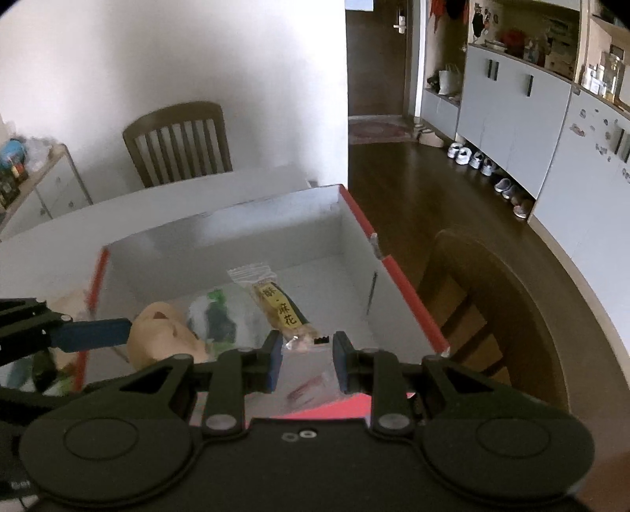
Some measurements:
What is the distance between the camera and point column 432, row 34?
178 centimetres.
Between point column 452, row 117 and point column 352, row 279, what's closest to the camera?
Point column 352, row 279.
Distance of point column 479, row 281 from camera < 80 centimetres? Return a boolean.
True
Tell me how far into the scene point column 174, row 117 sits, measured from the camera.
94 centimetres.
How far back from the lens is point column 389, row 214?
159 centimetres.
Is the camera more than 400 centimetres away from point column 385, row 128? Return a boolean.
False
Can you estimate how far point column 389, row 214 is from point column 352, row 279?
136 centimetres.
